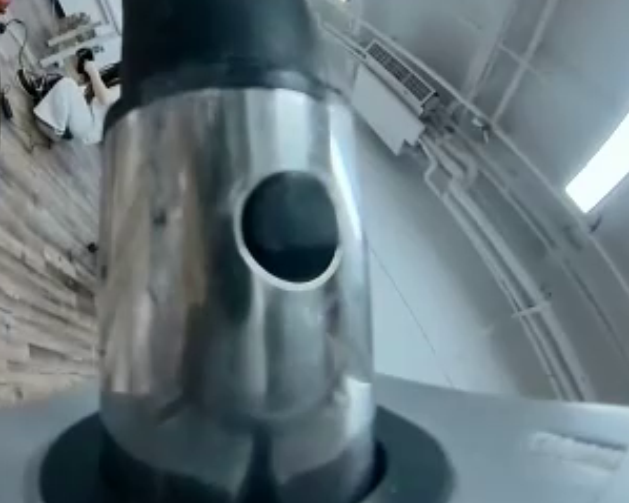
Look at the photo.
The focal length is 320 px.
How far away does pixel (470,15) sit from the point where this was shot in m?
Approx. 2.21 meters
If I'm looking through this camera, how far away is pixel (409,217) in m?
Approx. 3.00 meters
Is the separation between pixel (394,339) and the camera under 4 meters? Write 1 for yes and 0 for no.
1
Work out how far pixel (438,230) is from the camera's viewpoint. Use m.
Approx. 2.97 meters
